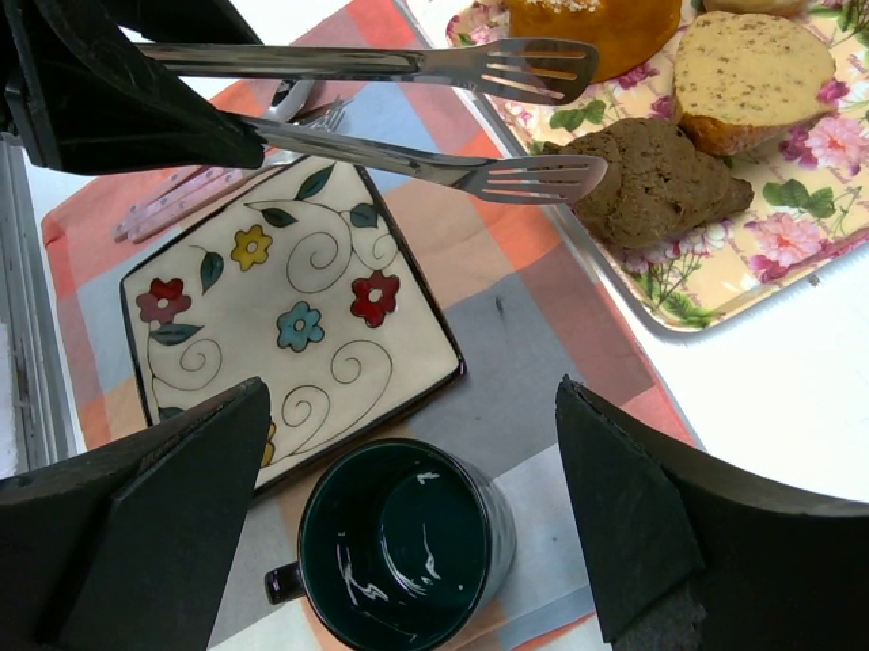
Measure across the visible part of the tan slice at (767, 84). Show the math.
True span ≈ 8.0 cm
Opposite edges: (674, 81), (822, 86)
Span in the image = √((822 - 674)² + (86 - 81)²) = 148 px
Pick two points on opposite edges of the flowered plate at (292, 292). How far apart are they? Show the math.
True span ≈ 21.7 cm
Opposite edges: (141, 403), (409, 250)
Span in the image = √((409 - 141)² + (403 - 250)²) = 309 px
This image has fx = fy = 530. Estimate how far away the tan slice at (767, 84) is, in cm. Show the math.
Distance from the camera = focal length × true span / span in the image = 530 × 8.0 / 148 = 28.6 cm
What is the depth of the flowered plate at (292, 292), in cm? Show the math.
Distance from the camera = focal length × true span / span in the image = 530 × 21.7 / 309 = 37.2 cm
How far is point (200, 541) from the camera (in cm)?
10.3
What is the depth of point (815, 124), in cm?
29.8
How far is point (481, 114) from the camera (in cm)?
37.4
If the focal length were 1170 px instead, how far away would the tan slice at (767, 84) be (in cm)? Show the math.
Distance from the camera = focal length × true span / span in the image = 1170 × 8.0 / 148 = 63.2 cm
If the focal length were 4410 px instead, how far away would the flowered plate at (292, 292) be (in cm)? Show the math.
Distance from the camera = focal length × true span / span in the image = 4410 × 21.7 / 309 = 309.7 cm
